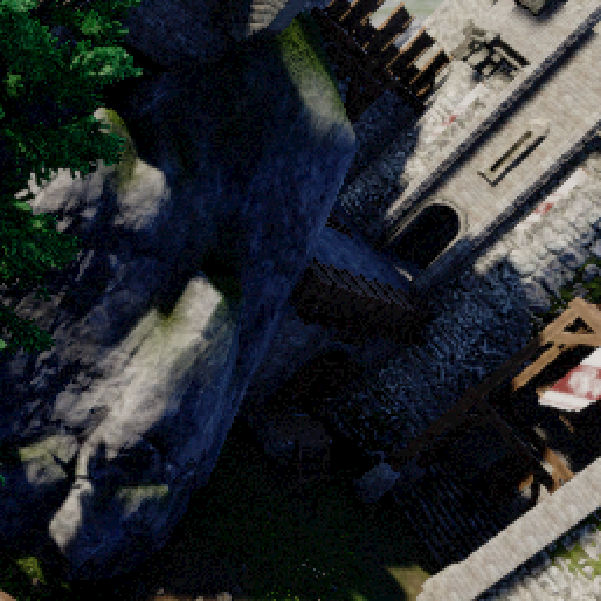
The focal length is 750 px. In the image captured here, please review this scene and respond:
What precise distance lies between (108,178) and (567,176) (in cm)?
1791

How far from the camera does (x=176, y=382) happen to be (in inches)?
587

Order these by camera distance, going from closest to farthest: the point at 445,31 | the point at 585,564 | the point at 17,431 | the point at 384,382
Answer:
the point at 17,431 → the point at 585,564 → the point at 384,382 → the point at 445,31

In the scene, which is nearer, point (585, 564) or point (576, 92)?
point (585, 564)

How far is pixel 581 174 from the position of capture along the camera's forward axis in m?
25.7

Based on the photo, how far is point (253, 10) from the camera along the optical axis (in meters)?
13.8

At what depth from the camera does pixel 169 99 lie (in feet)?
47.0

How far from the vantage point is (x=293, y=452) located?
24.1m

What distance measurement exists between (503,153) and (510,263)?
3.94 m

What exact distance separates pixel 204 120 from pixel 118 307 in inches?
161

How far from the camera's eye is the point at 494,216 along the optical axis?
2664 centimetres

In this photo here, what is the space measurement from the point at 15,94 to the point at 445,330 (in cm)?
2024

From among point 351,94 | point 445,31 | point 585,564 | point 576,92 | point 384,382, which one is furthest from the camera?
point 445,31

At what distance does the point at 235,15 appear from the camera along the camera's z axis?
1390cm

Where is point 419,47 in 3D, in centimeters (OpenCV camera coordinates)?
(442, -975, 2875)

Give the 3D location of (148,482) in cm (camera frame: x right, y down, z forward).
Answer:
(-318, 369, 1531)

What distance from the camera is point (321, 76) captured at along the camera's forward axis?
17.1 metres

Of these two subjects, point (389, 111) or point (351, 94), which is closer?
point (351, 94)

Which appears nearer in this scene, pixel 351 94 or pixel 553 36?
pixel 351 94

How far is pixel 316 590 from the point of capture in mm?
20760

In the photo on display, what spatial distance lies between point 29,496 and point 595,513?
16122mm

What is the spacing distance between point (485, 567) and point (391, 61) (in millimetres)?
17764

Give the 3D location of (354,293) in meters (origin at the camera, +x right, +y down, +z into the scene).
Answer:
(1.44, -0.28, 21.95)
